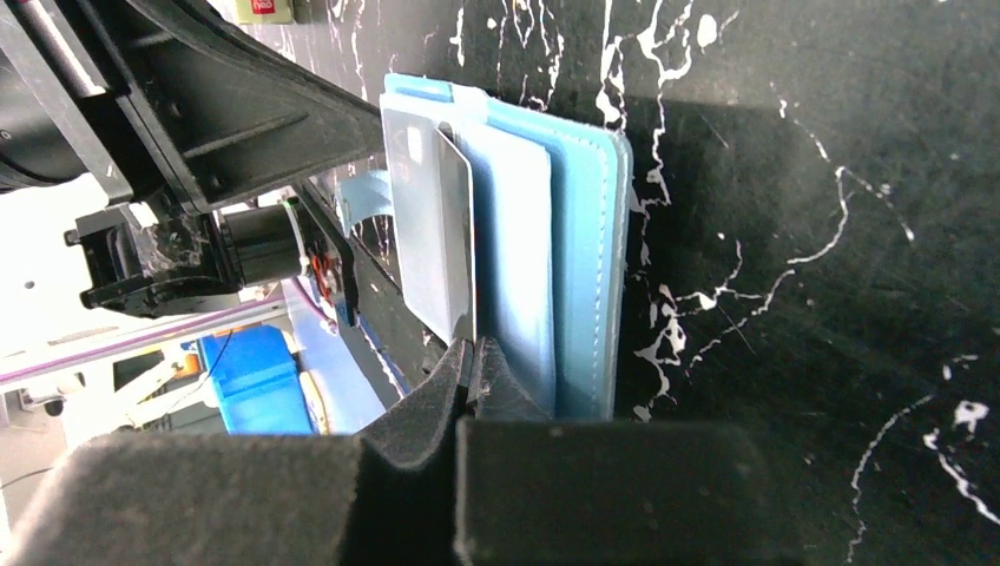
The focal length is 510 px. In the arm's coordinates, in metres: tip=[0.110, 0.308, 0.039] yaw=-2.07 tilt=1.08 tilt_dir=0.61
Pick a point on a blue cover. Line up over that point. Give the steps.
Blue cover: at (589, 150)
Where the gripper would land: (545, 325)
Gap right in the image: about 0.034 m
Gap up in the image: about 0.063 m
Image right, in the arm's axes = (cos(yaw), sin(yaw)) = (cos(-2.07), sin(-2.07)) = (-0.479, -0.878)
Image up, in the arm's axes = (-sin(yaw), cos(yaw)) = (0.878, -0.479)
Move = gap right * image right + gap up * image up = 0.034 * (-0.479, -0.878) + 0.063 * (0.878, -0.479) = (0.039, -0.060) m
Goal = tip + move = (0.110, 0.308) + (0.039, -0.060) = (0.149, 0.248) m
Length of the move = sqrt(0.039^2 + (-0.060)^2) = 0.072 m
Lined up before moving (within 0.02 m)? 0.072 >= 0.02, so no
